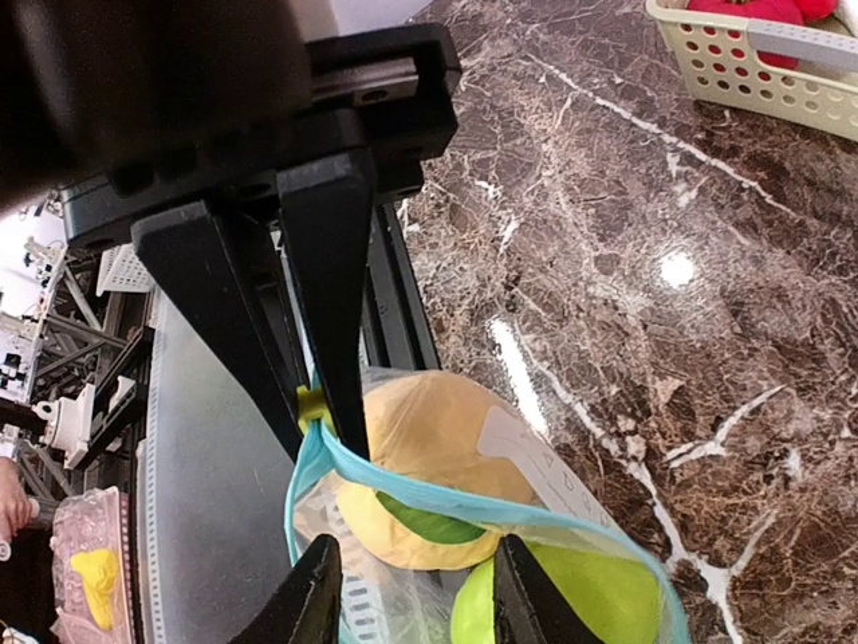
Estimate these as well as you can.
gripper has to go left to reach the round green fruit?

no

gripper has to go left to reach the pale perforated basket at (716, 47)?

no

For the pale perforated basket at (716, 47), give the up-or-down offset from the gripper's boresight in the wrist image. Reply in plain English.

It's 0.147 metres up.

